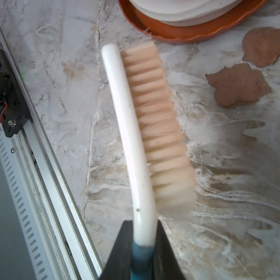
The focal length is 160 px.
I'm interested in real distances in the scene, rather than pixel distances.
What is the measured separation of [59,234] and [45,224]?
0.103ft

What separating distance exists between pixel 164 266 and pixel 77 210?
0.726ft

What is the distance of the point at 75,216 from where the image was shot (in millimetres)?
246

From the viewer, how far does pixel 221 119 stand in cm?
17.5

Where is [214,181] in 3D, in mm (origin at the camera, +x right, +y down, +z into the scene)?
(83, 42, 172)

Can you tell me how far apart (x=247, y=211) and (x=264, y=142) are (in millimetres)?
68

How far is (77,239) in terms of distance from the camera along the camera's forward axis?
24.1 cm

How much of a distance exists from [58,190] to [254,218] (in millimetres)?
273

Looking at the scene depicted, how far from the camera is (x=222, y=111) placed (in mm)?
175

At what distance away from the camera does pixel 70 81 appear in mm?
275

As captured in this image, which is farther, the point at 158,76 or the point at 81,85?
the point at 81,85

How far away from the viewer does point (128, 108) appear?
70 millimetres

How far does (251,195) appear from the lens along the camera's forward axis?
0.158m

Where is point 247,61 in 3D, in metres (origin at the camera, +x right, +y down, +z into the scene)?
(0.118, -0.081, 0.169)

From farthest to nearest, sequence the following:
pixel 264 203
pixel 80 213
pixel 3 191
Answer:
pixel 3 191 > pixel 80 213 > pixel 264 203

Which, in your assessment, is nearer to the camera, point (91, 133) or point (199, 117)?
point (199, 117)

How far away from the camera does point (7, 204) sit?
0.312m
